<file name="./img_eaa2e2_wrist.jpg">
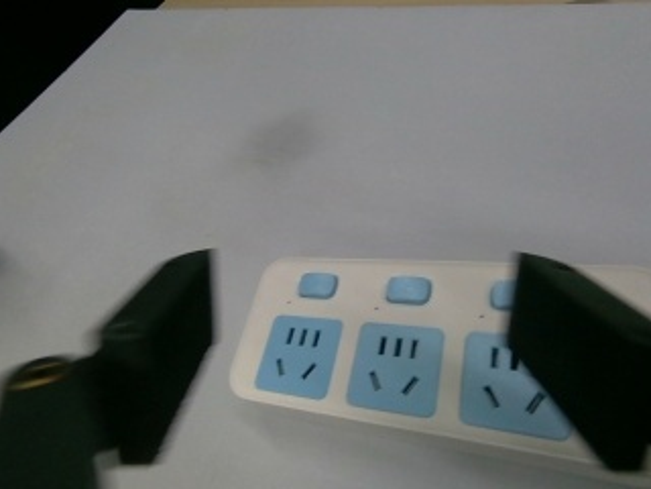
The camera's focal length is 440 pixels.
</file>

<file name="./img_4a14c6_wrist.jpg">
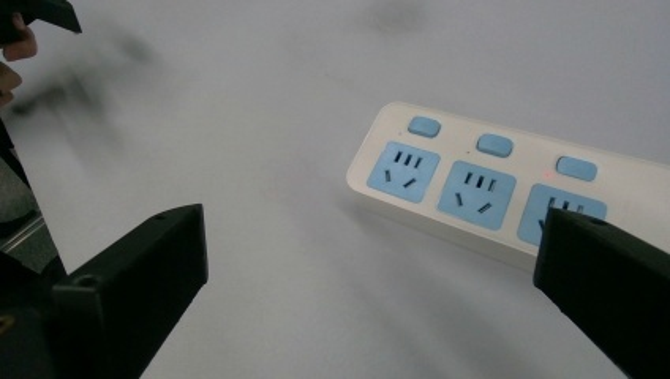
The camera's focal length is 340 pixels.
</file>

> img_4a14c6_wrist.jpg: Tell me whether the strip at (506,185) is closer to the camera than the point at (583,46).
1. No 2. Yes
2.
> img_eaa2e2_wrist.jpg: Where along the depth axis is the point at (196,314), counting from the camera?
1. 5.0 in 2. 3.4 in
2.
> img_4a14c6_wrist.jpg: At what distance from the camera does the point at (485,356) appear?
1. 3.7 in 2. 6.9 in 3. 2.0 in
2.
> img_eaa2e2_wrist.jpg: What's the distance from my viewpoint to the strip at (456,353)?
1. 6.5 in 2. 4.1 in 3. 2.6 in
1.
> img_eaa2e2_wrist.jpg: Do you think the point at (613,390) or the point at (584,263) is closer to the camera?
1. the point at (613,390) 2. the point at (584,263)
1.
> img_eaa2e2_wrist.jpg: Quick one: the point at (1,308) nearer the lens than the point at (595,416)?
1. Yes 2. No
2.
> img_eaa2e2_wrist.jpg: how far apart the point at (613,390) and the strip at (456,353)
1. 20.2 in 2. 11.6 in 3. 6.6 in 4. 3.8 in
4.
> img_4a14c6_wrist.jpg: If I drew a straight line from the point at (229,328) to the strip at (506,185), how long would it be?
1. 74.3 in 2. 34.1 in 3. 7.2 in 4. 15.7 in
3.
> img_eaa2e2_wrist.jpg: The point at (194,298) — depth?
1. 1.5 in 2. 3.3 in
2.
